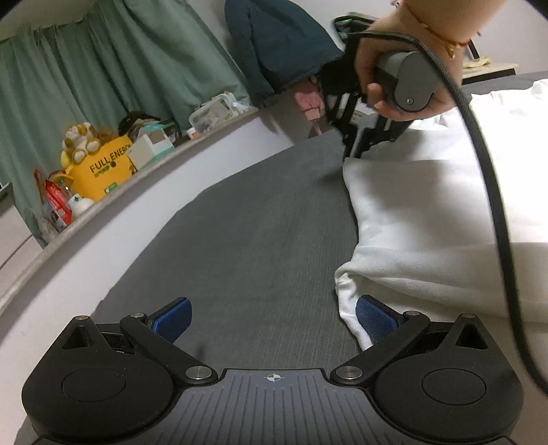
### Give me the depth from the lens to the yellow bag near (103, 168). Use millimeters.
834

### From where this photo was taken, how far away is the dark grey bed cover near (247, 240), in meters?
0.302

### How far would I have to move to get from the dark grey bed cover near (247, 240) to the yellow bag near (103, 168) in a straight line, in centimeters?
87.4

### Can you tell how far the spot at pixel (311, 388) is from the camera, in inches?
2.1

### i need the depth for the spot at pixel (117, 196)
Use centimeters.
52.9

